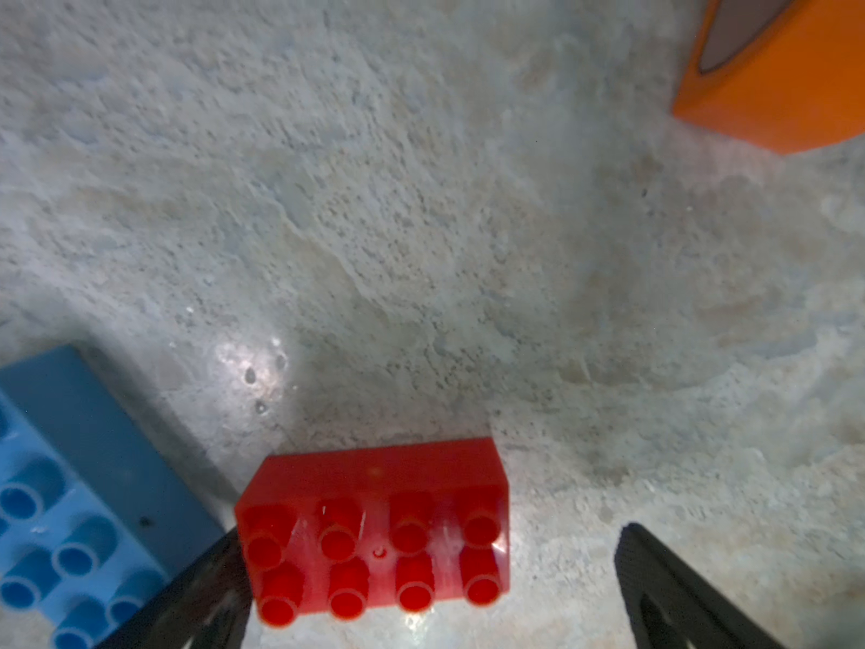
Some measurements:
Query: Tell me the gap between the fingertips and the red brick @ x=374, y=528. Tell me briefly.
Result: The gap is 1.9 centimeters.
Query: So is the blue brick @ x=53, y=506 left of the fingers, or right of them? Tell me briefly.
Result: Left for the blue brick @ x=53, y=506.
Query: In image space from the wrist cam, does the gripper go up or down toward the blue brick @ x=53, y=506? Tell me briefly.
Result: Up, as the camera sees it.
